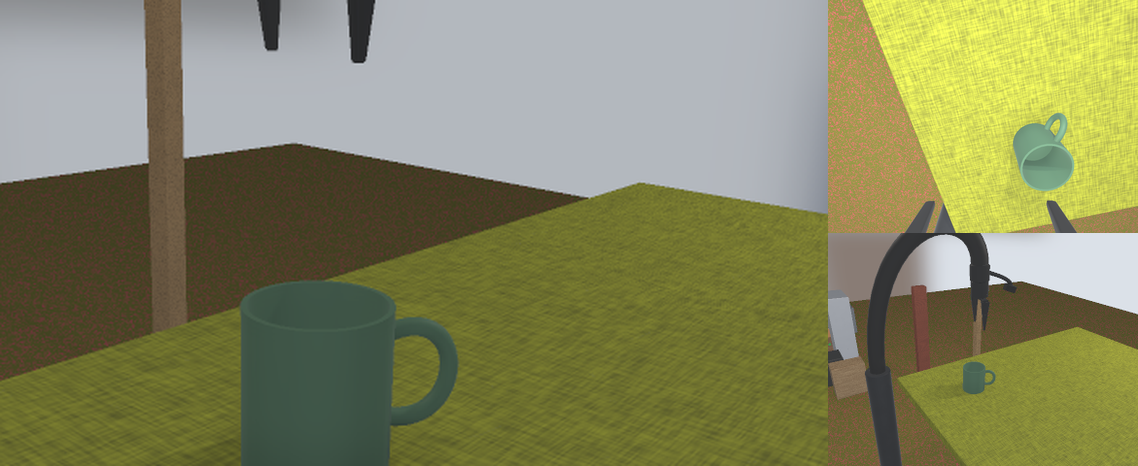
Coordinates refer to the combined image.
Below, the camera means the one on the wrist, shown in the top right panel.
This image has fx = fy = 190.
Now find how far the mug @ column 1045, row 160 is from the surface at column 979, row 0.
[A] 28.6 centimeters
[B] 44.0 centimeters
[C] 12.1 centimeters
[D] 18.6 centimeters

A

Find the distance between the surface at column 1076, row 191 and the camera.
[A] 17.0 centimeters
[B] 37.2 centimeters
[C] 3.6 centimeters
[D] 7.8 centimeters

B

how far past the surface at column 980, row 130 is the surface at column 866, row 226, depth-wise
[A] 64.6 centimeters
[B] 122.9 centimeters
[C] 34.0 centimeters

B

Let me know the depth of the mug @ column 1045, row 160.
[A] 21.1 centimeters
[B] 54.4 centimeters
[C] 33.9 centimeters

C

